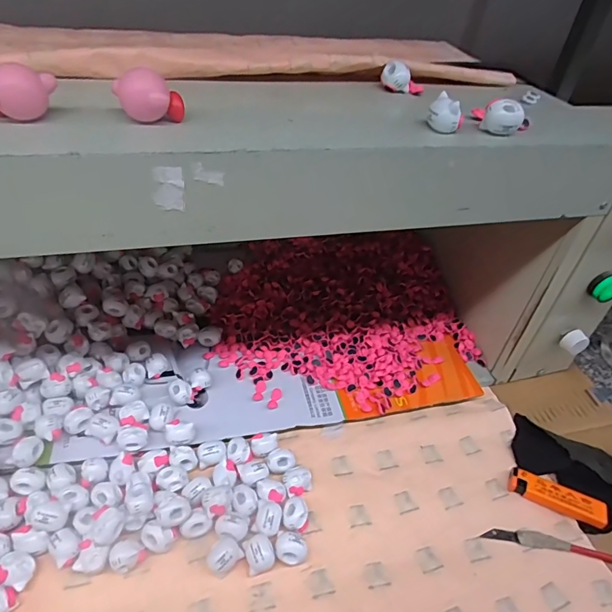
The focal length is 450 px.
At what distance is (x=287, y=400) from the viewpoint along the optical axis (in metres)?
0.445

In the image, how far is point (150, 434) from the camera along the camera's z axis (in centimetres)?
39.6

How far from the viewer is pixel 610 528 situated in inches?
14.99

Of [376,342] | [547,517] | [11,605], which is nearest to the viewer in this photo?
[11,605]

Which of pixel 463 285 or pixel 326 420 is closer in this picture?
pixel 326 420

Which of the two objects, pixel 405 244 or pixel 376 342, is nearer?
pixel 376 342

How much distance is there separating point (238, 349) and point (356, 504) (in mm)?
199

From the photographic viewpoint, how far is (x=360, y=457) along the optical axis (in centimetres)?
42.2

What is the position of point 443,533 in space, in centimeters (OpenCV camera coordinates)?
(11.6, 19.3, 37.6)

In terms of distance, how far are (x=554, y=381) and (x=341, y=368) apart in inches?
9.81

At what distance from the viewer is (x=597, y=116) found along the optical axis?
1.117 ft

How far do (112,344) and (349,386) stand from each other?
0.825 ft

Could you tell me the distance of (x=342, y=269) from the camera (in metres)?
0.604

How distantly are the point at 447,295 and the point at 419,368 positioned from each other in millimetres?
111

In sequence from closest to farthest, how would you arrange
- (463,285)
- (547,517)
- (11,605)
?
1. (11,605)
2. (547,517)
3. (463,285)

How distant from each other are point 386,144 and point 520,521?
337mm

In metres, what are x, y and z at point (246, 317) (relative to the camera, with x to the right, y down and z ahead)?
(-0.069, 0.013, 0.516)

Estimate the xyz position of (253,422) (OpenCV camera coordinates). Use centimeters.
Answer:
(-5.0, 11.1, 42.3)

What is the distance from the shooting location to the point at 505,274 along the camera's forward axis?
503mm

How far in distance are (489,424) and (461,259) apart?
199mm

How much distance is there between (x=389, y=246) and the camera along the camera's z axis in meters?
0.604

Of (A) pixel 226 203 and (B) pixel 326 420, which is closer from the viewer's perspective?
(A) pixel 226 203

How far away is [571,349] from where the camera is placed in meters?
0.456
